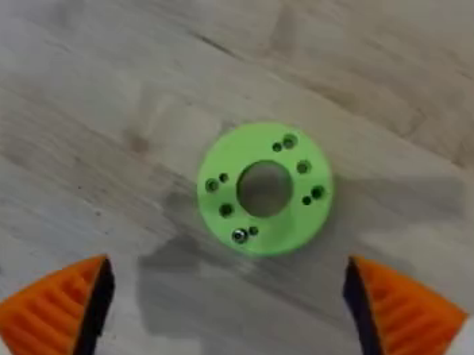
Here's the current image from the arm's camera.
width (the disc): 90mm
